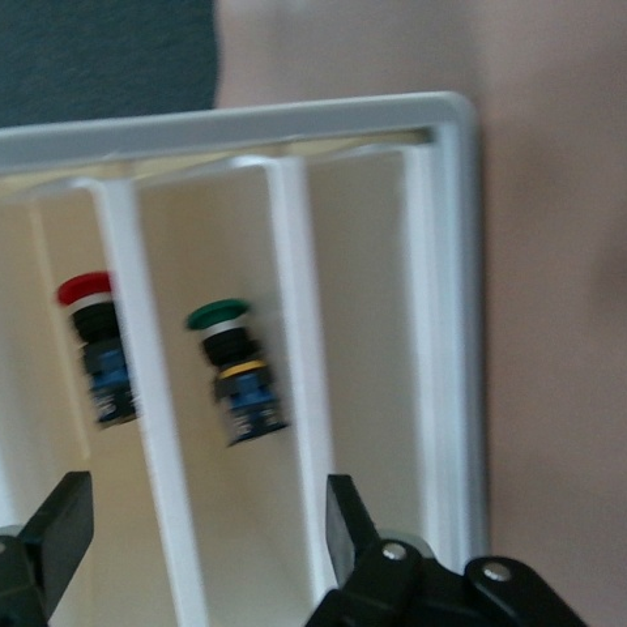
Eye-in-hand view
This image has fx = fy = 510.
Identify whether the end effector should move up or down in the wrist image to point at the green-capped button.
Answer:
up
What's the approach distance from the fingertips to the green-capped button, in mm? Roughly is fine. Leave out the unit.
Answer:
127
How far do the fingertips need to slide left or right to match up with the green-capped button, in mm? Roughly is fine. Leave out the unit. Count right as positive.
Answer:
2
